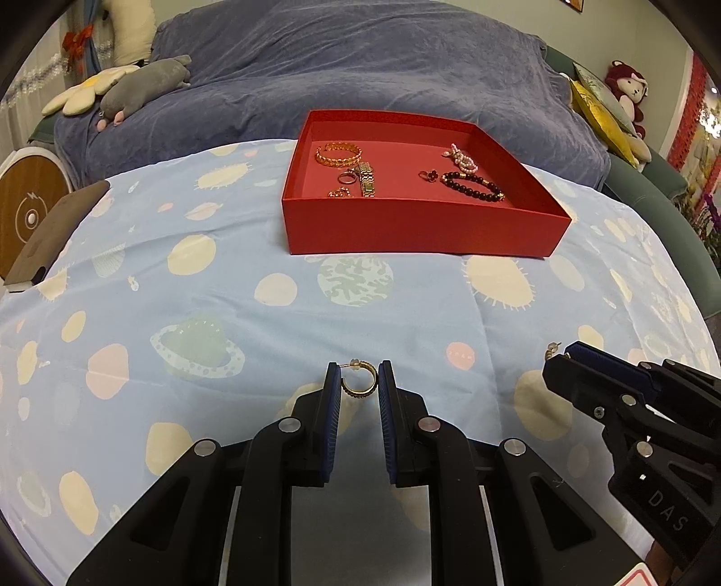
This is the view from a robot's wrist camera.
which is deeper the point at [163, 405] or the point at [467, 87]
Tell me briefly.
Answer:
The point at [467, 87] is further away.
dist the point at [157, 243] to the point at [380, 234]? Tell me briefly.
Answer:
approx 20.0 cm
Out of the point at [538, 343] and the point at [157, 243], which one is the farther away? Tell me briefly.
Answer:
The point at [157, 243] is the more distant one.
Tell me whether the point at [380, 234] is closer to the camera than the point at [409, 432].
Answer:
No
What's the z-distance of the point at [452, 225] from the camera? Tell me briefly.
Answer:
Roughly 19.3 cm.
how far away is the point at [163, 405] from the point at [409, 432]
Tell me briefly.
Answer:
My estimate is 14.2 cm.
